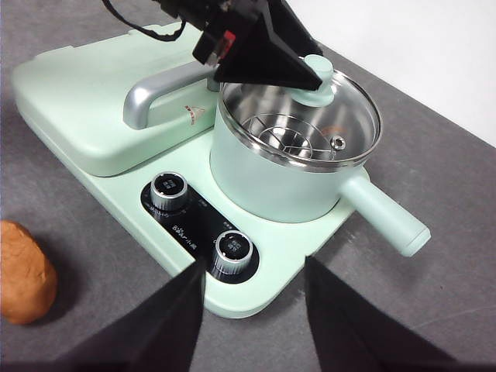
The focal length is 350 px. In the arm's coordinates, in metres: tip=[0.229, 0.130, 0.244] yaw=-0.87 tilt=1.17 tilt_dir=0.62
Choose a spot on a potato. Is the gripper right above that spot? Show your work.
Potato: pixel (23, 271)
Where the gripper would land: below the image
Offset right in the image ≈ -0.155 m
Offset up in the image ≈ 0.081 m
Image right, in the arm's axes = (cos(yaw), sin(yaw)) = (cos(-0.87), sin(-0.87)) = (0.645, -0.764)
Image up, in the arm's axes = (-sin(yaw), cos(yaw)) = (0.764, 0.645)
Move = offset right × image right + offset up × image up = -0.155 × (0.645, -0.764) + 0.081 × (0.764, 0.645) = (-0.038, 0.171) m
Goal = tip + move = (0.229, 0.130) + (-0.038, 0.171) = (0.191, 0.301) m
Length of the move = √((-0.038)² + 0.171²) = 0.175 m
Lined up (within 0.02 m)? 0.175 ≥ 0.02, so no
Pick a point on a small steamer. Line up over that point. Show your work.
Small steamer: pixel (271, 178)
Where the gripper would land: below the image
Offset right in the image ≈ 0.033 m
Offset up in the image ≈ 0.152 m
Image right, in the arm's axes = (cos(yaw), sin(yaw)) = (cos(-0.87), sin(-0.87)) = (0.645, -0.764)
Image up, in the arm's axes = (-sin(yaw), cos(yaw)) = (0.764, 0.645)
Move = offset right × image right + offset up × image up = 0.033 × (0.645, -0.764) + 0.152 × (0.764, 0.645) = (0.137, 0.073) m
Goal = tip + move = (0.229, 0.130) + (0.137, 0.073) = (0.366, 0.203) m
Length of the move = √(0.137² + 0.073²) = 0.155 m
Lined up before moving (within 0.02 m)? 0.155 ≥ 0.02, so no
